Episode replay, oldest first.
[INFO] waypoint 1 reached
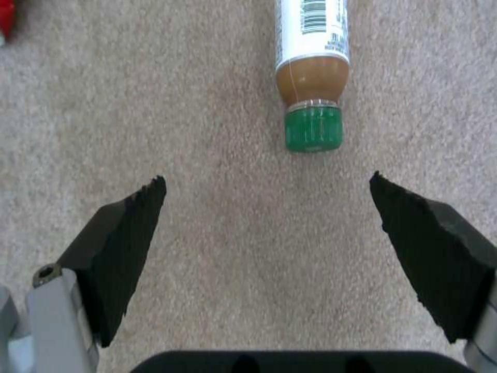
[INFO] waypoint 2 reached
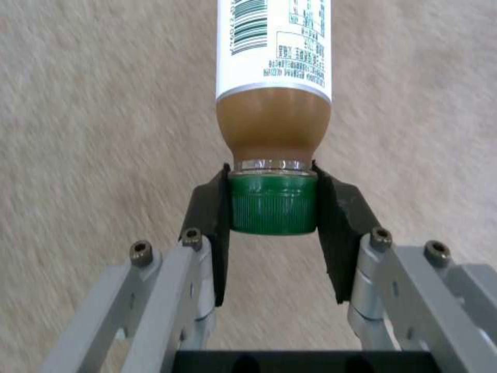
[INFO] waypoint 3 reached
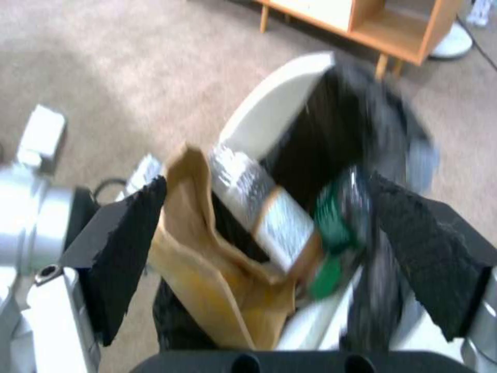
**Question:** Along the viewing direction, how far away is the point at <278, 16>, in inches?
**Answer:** 62.9 inches

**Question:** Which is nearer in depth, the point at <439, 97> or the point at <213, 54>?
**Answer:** the point at <439, 97>

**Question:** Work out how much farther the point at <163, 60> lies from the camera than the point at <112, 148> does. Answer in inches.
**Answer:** 14.9 inches

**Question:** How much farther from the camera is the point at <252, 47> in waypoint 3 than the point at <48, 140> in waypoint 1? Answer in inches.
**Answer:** 45.7 inches

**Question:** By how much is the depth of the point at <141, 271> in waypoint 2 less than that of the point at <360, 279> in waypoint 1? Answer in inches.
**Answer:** 4.6 inches

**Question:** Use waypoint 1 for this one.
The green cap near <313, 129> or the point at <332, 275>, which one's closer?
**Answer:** the green cap near <313, 129>

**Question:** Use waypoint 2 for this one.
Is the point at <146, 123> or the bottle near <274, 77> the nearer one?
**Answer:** the bottle near <274, 77>

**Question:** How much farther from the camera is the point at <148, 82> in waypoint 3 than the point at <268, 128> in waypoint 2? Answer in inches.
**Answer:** 44.1 inches

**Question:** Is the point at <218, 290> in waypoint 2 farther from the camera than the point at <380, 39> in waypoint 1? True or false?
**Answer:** false

